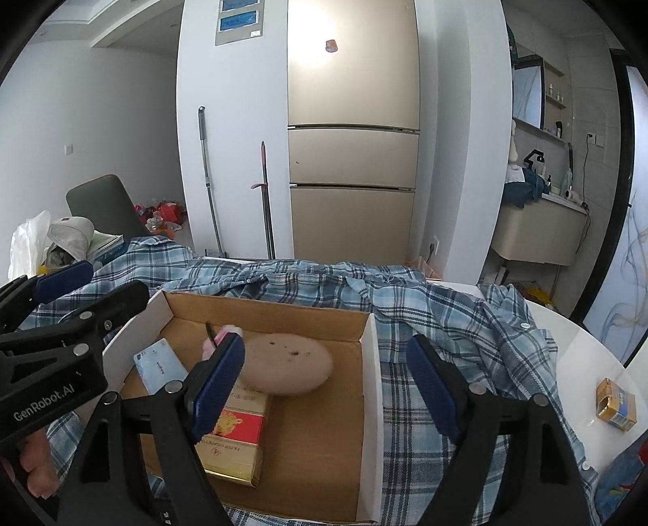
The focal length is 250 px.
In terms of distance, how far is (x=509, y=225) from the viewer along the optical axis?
1.025 meters

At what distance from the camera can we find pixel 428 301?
0.266 m

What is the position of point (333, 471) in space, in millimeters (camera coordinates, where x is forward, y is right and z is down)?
(134, 8, 143)

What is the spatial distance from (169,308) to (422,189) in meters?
1.527

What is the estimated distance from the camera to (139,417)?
53 millimetres

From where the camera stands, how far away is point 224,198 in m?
1.559

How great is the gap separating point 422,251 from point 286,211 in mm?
932

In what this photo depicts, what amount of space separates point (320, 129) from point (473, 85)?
73.0 centimetres

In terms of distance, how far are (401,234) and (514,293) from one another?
790mm

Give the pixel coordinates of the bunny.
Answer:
(220,336)

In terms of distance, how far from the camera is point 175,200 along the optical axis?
2860mm

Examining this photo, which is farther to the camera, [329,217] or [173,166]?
[173,166]

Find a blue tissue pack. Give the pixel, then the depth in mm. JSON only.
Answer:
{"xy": [160, 366], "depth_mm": 171}

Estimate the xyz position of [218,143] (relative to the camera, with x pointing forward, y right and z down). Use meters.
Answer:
(1.362, -0.674, -0.823)

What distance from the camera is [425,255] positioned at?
149.3 centimetres

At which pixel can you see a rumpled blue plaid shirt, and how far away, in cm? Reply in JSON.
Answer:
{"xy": [453, 319], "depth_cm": 24.6}

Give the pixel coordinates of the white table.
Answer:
[587,347]

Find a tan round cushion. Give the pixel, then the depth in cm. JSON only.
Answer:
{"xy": [283, 364], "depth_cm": 18.6}

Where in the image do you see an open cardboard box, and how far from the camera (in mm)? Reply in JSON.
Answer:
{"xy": [374, 364], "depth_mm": 177}

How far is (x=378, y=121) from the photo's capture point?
2.669 feet

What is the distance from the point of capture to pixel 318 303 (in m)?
0.308

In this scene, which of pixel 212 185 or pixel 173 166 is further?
pixel 173 166

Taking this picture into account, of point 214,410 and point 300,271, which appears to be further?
point 300,271
